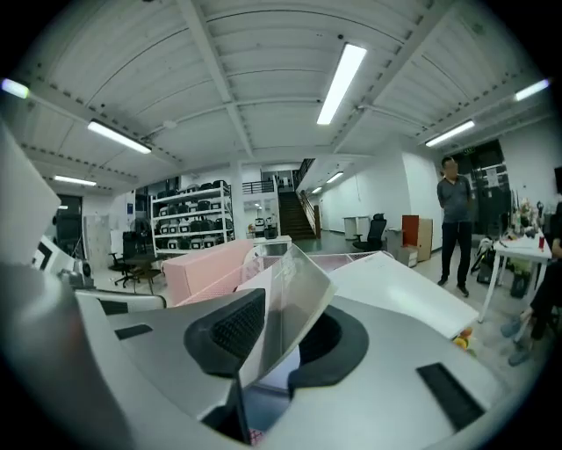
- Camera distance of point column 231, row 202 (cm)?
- 290 centimeters.
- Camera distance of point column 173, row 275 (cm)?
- 17 centimeters.
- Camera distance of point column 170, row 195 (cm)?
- 260 centimeters.
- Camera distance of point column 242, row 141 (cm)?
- 225 centimeters.
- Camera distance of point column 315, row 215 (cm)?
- 447 centimeters.
